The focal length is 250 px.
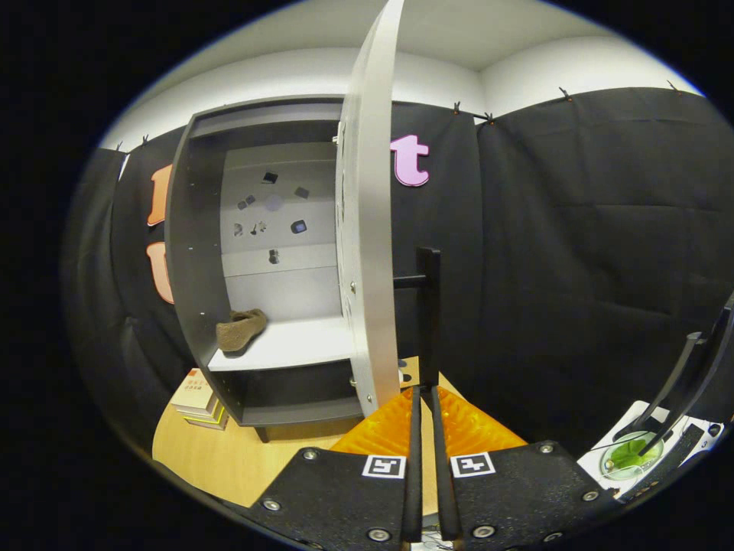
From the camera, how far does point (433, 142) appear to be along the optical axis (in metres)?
0.764

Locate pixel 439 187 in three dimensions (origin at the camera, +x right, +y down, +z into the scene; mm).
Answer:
(231, -348, 778)

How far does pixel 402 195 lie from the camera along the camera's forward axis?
768mm

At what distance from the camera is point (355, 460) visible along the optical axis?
0.203 feet

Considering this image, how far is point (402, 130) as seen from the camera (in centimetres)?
74.2

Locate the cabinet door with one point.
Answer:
[368,229]

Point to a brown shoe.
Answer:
[239, 328]

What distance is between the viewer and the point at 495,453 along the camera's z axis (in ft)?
0.178

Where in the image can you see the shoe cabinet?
[260,252]

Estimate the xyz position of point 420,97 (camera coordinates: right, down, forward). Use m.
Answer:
(0.159, -0.824, 0.745)

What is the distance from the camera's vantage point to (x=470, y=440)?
0.071 meters

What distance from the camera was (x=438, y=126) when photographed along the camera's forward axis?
757 mm

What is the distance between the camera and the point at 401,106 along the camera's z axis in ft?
2.374
